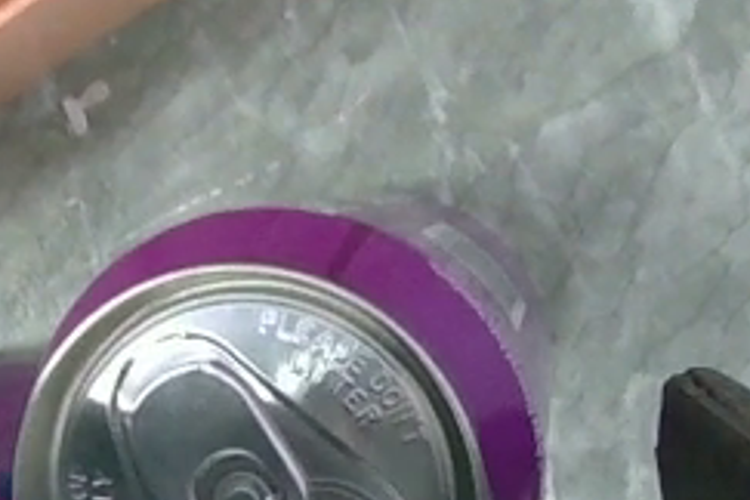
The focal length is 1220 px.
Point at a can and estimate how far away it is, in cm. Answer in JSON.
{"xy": [282, 452], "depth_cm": 13.3}
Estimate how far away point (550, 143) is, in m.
0.24
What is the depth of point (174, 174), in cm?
25.2
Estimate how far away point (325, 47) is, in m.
0.24
